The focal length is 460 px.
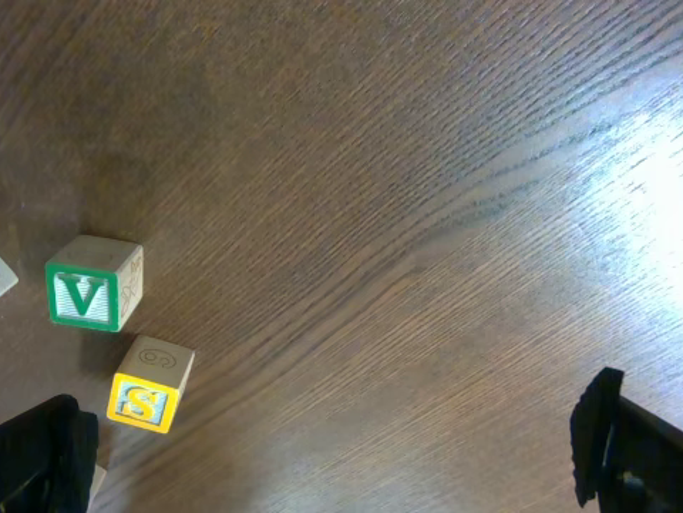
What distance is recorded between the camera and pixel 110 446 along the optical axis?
26.4cm

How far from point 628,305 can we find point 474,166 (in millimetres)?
110

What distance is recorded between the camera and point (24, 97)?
0.179m

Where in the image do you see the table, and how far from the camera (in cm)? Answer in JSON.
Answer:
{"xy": [676, 163], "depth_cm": 20.3}

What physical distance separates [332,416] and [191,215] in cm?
13.6

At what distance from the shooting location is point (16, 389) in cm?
24.3

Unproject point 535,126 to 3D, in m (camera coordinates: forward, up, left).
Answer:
(0.193, 0.053, -0.079)

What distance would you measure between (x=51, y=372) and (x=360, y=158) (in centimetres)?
20.0

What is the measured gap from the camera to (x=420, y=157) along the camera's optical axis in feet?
0.646

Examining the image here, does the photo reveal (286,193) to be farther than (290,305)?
No

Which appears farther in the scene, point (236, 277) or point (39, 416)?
point (236, 277)

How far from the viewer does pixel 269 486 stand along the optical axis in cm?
28.2

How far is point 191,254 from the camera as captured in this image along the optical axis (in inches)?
8.34

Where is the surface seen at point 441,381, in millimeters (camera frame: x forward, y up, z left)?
(250, -66, -53)

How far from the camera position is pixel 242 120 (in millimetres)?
187

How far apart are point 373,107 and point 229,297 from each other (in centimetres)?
11.0

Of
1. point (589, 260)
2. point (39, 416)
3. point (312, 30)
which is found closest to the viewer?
point (39, 416)

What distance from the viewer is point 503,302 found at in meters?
0.230
